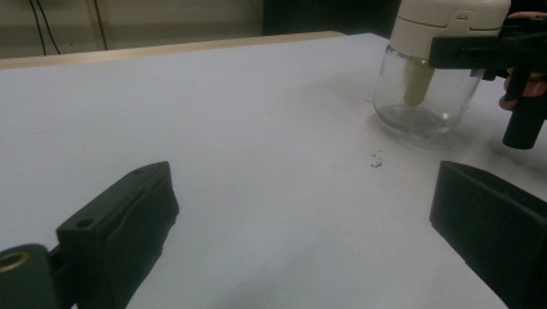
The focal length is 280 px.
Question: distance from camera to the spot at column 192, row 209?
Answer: 0.176 m.

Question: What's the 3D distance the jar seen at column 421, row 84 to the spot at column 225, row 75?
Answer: 0.220 m.

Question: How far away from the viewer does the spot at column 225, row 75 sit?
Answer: 0.349 m.

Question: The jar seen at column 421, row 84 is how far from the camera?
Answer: 0.241 m.

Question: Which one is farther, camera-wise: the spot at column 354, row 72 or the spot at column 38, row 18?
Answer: The spot at column 38, row 18.

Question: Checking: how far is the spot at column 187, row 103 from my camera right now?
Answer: 0.282 m.

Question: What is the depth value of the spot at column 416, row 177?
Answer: 0.233 m.

